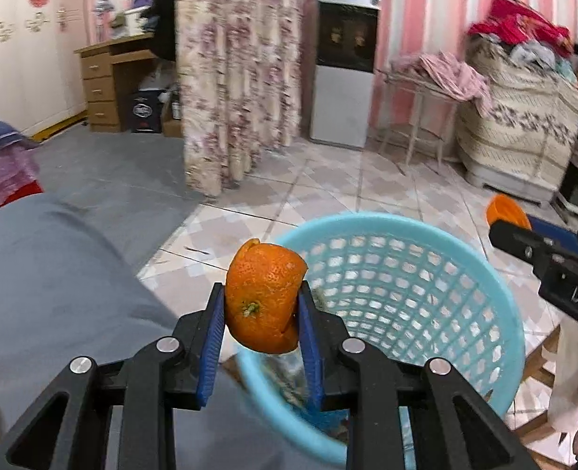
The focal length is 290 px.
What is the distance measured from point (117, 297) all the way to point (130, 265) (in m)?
0.77

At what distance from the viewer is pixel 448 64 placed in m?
1.15

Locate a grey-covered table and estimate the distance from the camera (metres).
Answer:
(23,277), 0.190 metres

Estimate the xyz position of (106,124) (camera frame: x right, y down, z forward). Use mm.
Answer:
(-1428, -867, 1842)

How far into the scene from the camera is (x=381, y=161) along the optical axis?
1.65 metres

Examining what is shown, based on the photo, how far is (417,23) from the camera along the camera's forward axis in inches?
54.61

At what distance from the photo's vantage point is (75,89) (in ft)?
6.46

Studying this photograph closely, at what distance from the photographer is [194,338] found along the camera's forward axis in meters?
0.08

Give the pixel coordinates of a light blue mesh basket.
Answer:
(438, 277)

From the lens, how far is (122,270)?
0.26 meters

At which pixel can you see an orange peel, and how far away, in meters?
[264, 297], 0.105 meters

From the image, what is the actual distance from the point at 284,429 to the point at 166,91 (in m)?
2.08

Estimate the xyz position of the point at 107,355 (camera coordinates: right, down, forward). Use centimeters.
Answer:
(-12.2, 8.6, 16.0)

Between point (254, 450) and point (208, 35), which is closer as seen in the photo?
point (254, 450)

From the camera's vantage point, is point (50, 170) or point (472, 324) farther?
point (50, 170)

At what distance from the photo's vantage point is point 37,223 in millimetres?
245

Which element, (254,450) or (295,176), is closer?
(254,450)

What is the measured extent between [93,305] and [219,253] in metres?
0.77

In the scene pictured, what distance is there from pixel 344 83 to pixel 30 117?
2547 mm

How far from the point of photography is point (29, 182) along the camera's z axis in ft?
2.62
